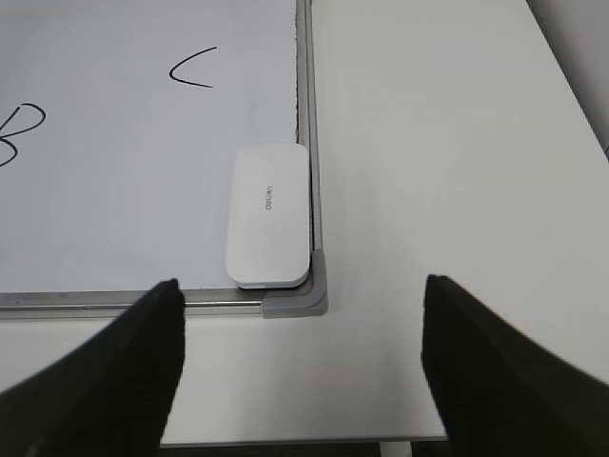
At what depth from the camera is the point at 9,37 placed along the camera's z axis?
0.527m

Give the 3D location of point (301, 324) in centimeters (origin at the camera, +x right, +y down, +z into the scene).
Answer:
(-0.4, 7.9, 32.8)

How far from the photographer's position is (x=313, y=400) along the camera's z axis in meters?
0.299

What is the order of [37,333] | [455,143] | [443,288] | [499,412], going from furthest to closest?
[455,143] → [37,333] → [443,288] → [499,412]

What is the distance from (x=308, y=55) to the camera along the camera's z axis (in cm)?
49.7

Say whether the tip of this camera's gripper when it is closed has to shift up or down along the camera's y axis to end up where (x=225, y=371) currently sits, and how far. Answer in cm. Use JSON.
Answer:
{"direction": "down", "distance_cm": 8.1}

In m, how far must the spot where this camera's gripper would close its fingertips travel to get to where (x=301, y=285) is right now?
0.209

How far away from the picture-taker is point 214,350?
32.0cm

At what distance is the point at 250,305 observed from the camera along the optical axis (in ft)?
1.068

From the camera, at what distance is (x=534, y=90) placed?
0.456 m

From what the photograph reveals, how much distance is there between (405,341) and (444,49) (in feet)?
1.064

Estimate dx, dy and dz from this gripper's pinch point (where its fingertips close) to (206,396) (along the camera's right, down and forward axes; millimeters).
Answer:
(-64, 94, 182)

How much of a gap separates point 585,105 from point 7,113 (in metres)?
0.570

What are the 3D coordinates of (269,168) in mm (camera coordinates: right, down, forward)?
(-31, -36, 385)

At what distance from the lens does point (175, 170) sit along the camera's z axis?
41.0 centimetres

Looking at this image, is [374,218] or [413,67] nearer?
[374,218]

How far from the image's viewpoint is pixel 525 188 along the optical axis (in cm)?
39.1

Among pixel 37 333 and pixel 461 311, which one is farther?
pixel 37 333

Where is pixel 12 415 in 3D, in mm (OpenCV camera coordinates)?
(-42, 29, 67)

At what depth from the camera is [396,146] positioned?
42.2 cm

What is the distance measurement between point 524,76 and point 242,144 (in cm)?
28.9

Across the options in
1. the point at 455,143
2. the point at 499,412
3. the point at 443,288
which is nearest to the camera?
the point at 499,412

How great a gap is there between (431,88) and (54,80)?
1.252ft

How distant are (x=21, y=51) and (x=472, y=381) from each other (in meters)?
0.579

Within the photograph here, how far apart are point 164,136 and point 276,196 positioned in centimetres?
13.8

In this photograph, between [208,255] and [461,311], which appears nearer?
[461,311]

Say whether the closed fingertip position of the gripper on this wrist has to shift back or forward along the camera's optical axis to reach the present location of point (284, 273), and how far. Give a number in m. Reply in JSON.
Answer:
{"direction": "forward", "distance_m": 0.203}
